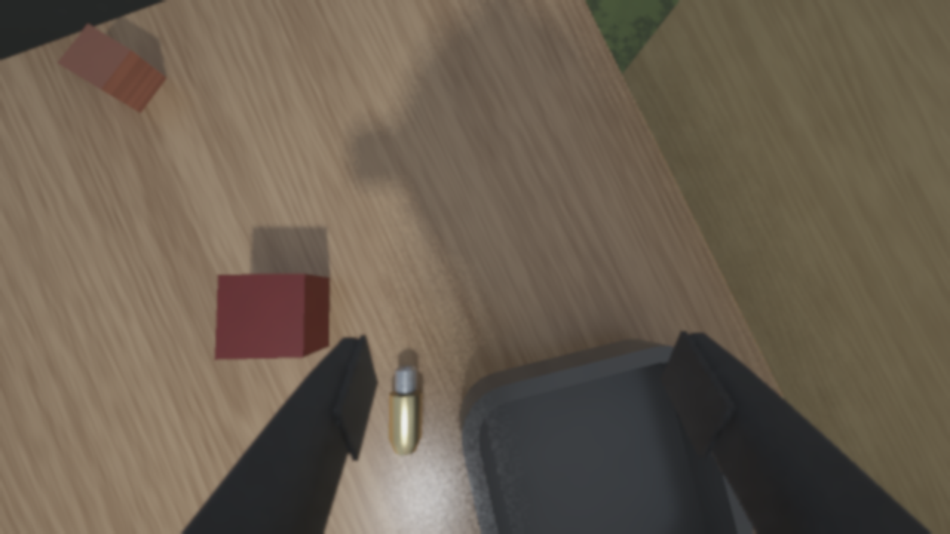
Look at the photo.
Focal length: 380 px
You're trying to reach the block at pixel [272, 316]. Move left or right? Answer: left
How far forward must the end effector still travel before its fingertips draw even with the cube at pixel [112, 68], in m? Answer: 0.146 meters
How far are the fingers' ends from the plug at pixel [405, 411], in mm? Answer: 120 millimeters
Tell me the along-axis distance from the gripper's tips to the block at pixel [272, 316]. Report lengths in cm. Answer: 6.3 centimeters
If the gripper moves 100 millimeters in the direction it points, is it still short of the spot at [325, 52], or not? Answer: yes
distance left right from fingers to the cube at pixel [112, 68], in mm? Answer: 192 millimeters left
